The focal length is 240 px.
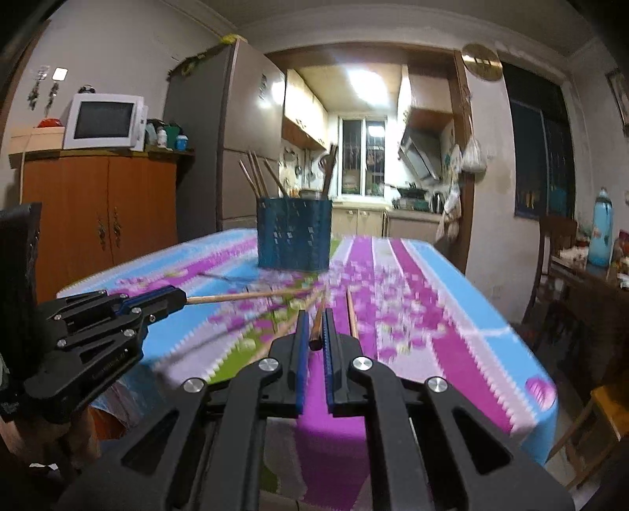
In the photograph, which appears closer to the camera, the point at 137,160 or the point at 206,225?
the point at 137,160

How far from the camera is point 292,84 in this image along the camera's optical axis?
2029 millimetres

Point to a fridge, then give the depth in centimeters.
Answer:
(240, 138), 108.9 centimeters

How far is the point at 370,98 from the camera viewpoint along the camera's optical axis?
2.700 meters

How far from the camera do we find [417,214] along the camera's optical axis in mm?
1695

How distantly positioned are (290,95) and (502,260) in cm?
239.7

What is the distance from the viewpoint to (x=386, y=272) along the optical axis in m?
0.463

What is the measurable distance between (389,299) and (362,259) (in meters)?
0.221

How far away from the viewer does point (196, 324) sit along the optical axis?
0.828ft

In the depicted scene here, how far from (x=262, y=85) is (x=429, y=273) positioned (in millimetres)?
1371

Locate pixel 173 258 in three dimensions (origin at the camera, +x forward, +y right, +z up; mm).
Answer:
(518, -349, 3)

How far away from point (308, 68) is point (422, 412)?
9.410 ft

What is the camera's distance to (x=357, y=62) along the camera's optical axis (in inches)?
57.44

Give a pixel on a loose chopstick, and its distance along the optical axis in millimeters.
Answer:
[351,315], 285 millimeters

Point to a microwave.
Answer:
[104, 122]

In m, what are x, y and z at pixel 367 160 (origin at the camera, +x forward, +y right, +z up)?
(3.580, 0.835, 1.593)

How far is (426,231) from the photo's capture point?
1698 millimetres

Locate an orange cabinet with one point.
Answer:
(98, 208)

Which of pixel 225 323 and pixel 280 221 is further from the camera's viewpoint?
pixel 280 221

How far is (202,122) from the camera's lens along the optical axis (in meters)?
1.017

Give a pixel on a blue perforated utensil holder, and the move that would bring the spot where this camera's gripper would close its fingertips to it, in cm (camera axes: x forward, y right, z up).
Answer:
[293, 236], offset (30.8, -4.1, 7.9)
